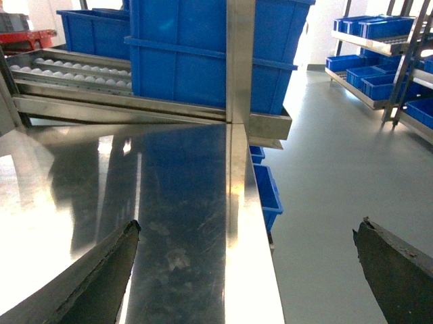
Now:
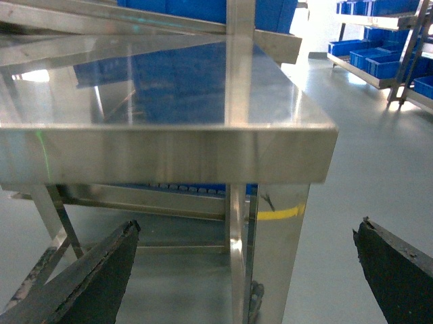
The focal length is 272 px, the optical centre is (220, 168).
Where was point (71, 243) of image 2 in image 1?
hidden
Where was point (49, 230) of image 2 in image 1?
hidden
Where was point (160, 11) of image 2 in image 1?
[169, 97]
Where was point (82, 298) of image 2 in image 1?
on the gripper
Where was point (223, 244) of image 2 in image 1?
hidden
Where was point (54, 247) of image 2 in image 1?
hidden
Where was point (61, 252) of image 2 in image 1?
hidden
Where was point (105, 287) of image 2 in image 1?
on the gripper
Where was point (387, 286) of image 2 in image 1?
on the gripper
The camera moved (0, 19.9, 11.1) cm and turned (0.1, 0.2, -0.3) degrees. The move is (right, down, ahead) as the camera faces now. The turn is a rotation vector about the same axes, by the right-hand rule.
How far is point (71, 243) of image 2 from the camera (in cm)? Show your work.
Match in image 1: hidden, so can't triangulate
Depth by eye ≈ 92.0 cm
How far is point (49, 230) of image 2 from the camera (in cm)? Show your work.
Match in image 1: hidden, so can't triangulate
Depth by eye ≈ 96.6 cm
